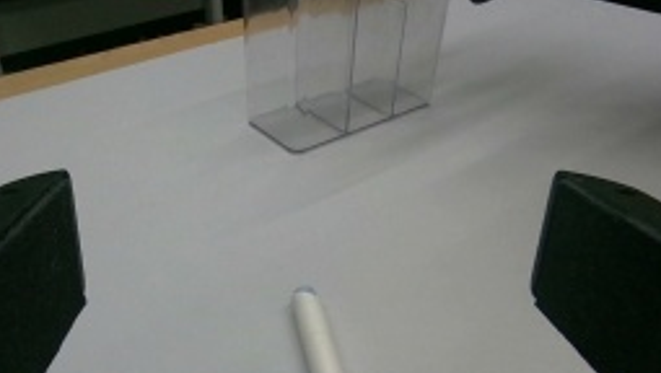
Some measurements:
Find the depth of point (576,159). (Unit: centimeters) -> 37.6 cm
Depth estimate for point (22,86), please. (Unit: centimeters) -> 48.6 cm
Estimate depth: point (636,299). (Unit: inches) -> 3.3 in
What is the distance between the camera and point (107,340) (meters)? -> 0.234 m
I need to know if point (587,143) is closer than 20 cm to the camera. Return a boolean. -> False
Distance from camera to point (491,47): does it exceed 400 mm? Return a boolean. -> True
